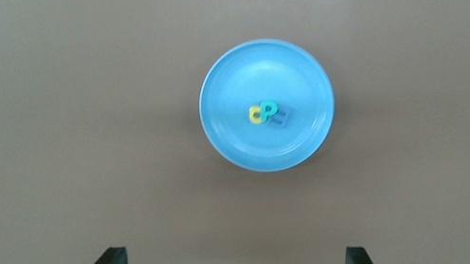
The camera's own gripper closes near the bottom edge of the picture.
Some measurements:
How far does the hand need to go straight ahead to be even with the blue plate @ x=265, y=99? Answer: 0.403 meters.
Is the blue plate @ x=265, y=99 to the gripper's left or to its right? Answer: Right.
